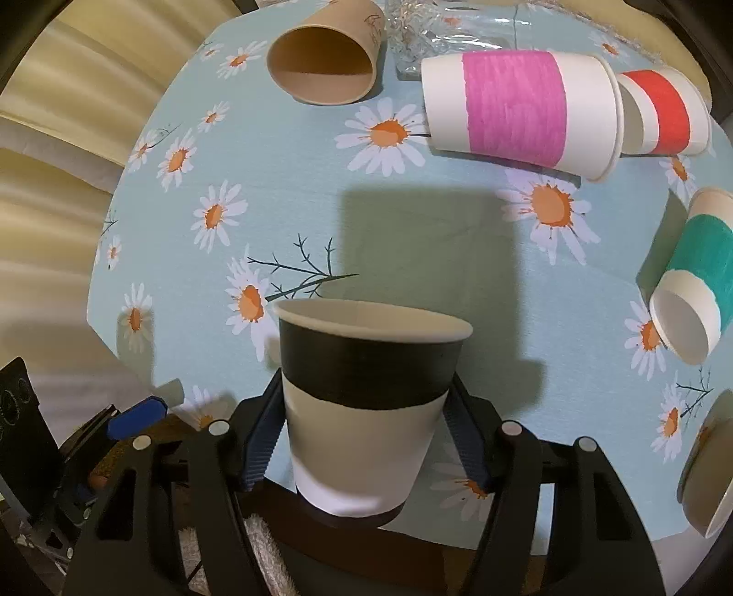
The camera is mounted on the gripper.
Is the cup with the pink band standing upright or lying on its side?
It is lying on its side.
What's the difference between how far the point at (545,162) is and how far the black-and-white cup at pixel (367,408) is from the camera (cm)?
Roughly 3 centimetres.
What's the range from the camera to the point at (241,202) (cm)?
Its depth is about 17 centimetres.
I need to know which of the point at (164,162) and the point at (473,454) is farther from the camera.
It's the point at (164,162).
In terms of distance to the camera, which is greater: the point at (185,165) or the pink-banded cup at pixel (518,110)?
The point at (185,165) is the farther one.
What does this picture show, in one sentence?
A gripper holds a cup above a light blue, daisy-patterned surface with several other cups lying around its edge.
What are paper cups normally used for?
They are normally used for holding drinks.
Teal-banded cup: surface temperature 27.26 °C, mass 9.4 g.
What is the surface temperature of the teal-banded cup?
27.26 °C
